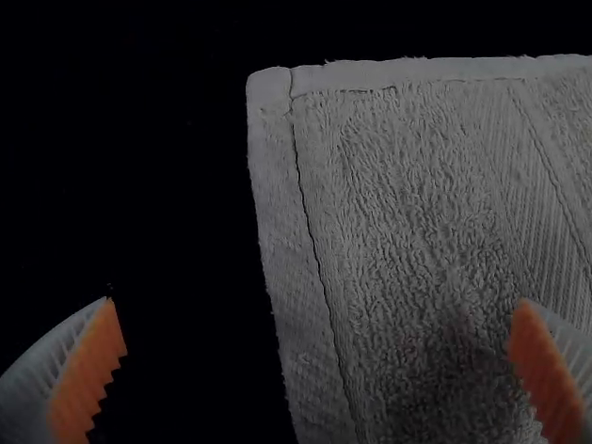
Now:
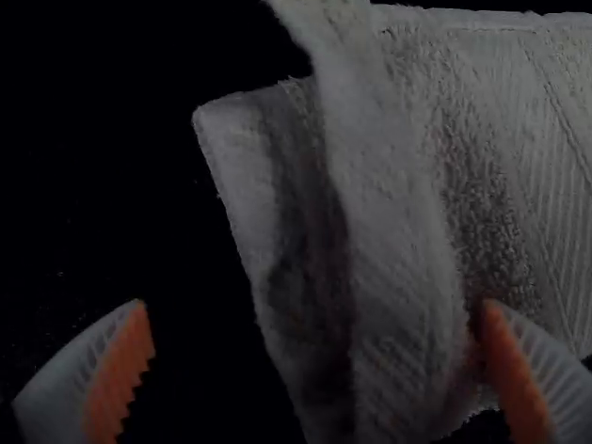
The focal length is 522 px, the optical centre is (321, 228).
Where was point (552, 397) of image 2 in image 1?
on the gripper
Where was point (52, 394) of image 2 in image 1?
on the gripper
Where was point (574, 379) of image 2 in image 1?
on the gripper
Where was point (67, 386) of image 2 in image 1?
on the gripper
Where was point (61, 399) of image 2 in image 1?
on the gripper
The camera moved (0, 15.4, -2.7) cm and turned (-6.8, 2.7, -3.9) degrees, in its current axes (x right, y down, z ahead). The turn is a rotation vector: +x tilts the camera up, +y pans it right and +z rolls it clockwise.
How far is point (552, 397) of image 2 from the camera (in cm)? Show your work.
Same point in image 1: it moves with the camera, so can't triangulate
Estimated depth ≈ 9.4 cm
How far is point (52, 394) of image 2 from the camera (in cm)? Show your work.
Same point in image 1: it moves with the camera, so can't triangulate
Estimated depth ≈ 9.1 cm
